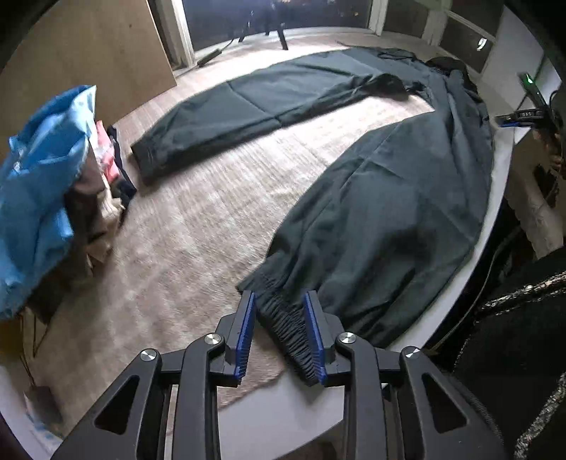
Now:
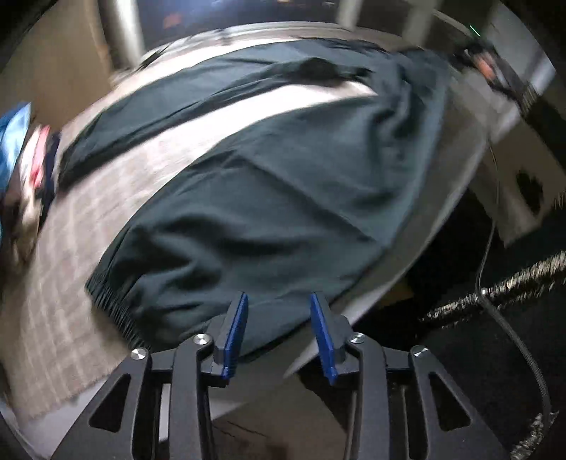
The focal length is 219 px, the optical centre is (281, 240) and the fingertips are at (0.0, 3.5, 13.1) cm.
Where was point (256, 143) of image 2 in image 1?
[376, 152]
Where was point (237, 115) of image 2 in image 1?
[344, 123]
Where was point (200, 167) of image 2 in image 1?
[343, 169]
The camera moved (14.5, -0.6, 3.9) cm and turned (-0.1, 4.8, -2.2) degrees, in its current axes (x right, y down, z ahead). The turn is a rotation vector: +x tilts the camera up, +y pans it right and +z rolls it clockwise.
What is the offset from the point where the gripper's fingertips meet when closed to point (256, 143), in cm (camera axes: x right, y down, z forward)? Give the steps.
In image 1: (376, 152)
Lens distortion: too large to triangulate
Estimated depth ≈ 23.2 cm
Right of the camera ≈ -2.9 cm
Down from the camera ≈ -11.1 cm
From the fingertips = (right, down, depth) - fingertips = (-2.9, -11.1, 23.2) - (0.0, 3.5, 13.1) = (-2.9, -14.6, 10.1) cm
Between the fingers? no
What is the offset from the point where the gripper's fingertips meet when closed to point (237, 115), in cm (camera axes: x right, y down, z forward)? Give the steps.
In image 1: (344, 123)
Lens distortion: too large to triangulate
Estimated depth ≈ 27.0 cm
Right of the camera ≈ -6.2 cm
Down from the camera ≈ -17.8 cm
From the fingertips = (right, down, depth) - fingertips = (-6.2, -17.8, 27.0) - (0.0, 3.5, 13.1) = (-6.2, -21.3, 13.9) cm
Between the fingers? no
